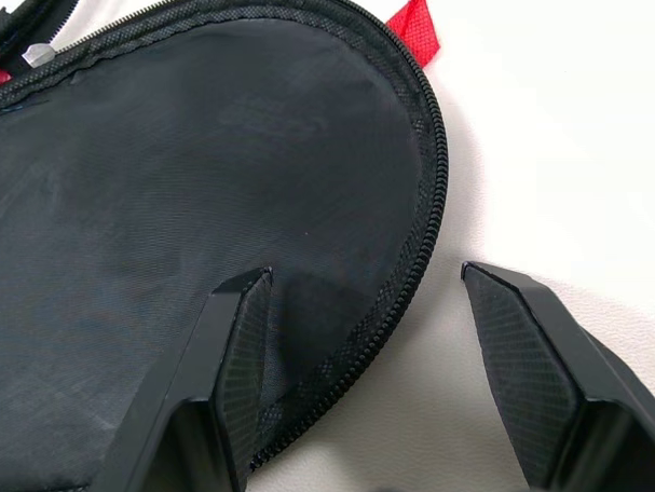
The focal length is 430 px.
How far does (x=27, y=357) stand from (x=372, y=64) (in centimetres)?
13.0

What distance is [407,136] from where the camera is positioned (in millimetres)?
114

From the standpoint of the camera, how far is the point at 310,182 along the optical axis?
119mm

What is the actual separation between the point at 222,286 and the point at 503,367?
56 millimetres

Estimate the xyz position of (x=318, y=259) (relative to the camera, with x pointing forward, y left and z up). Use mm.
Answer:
(108, 2, -3)

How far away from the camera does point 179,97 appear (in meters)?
0.146

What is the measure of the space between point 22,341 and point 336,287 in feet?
0.304

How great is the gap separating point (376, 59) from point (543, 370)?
3.82 inches

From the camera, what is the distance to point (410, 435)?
9.4 centimetres

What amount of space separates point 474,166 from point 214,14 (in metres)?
0.112

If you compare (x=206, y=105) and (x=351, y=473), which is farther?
(x=206, y=105)

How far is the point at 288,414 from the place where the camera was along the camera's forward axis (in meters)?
0.091

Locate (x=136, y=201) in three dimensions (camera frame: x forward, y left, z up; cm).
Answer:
(13.1, 5.9, 1.4)

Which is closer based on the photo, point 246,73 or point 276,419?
point 276,419

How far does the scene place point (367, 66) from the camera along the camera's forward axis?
0.418 feet

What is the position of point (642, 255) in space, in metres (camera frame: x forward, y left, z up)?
(0.101, -0.075, -0.002)

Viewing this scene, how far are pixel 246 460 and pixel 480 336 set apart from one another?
5.2 centimetres

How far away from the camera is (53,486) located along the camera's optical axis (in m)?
0.098

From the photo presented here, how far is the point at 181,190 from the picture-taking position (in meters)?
0.129

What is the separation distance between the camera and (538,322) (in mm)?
71

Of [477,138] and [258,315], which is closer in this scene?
[258,315]
